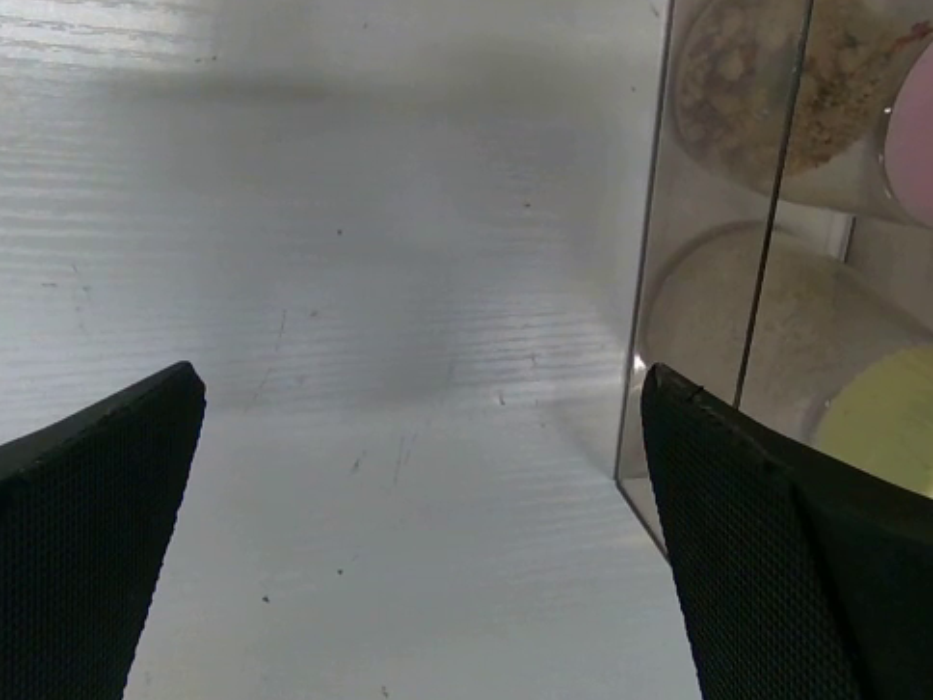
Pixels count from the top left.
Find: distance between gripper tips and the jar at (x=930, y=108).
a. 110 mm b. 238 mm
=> a
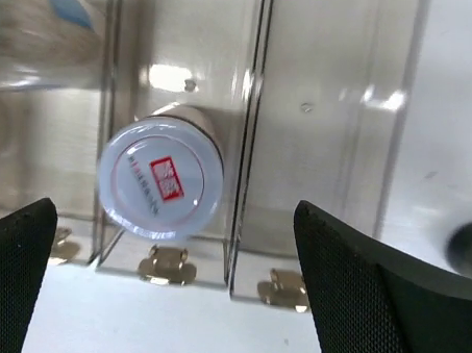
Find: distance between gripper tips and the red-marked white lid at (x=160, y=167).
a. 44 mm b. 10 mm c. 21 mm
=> a
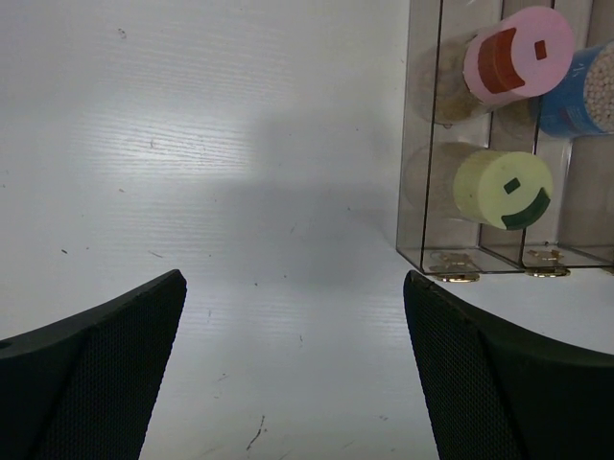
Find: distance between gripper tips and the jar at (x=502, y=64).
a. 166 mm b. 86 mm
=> a
